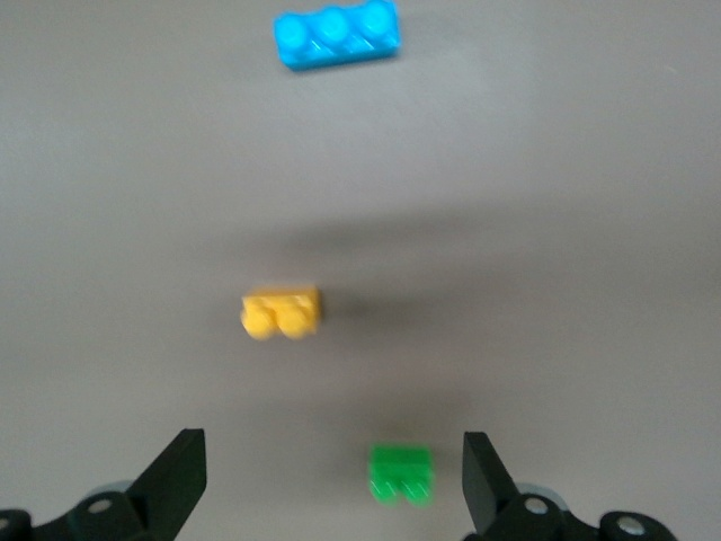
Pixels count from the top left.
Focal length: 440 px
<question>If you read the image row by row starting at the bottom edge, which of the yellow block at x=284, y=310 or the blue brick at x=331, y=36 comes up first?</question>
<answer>the yellow block</answer>
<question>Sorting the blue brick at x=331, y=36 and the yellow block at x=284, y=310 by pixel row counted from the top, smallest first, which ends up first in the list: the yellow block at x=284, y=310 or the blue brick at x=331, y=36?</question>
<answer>the blue brick</answer>
